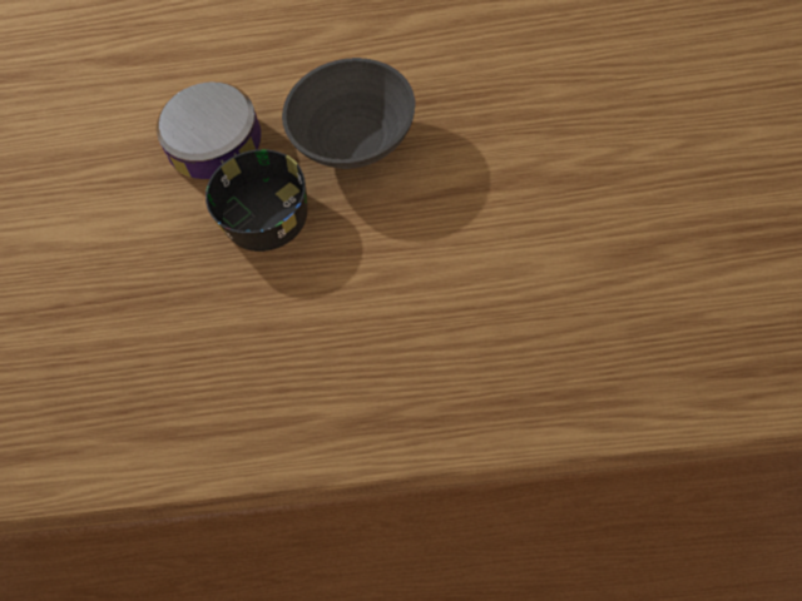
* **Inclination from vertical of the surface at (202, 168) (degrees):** 0
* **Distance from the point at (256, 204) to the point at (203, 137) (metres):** 0.07
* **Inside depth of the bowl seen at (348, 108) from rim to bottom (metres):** 0.04
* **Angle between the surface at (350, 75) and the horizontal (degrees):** 61
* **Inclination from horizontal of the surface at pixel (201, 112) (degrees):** 0
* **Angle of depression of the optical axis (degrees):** 60
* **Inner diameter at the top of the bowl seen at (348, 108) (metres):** 0.10
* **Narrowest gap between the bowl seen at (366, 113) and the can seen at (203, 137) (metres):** 0.03
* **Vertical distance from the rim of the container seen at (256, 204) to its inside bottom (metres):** 0.03
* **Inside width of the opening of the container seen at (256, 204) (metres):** 0.08
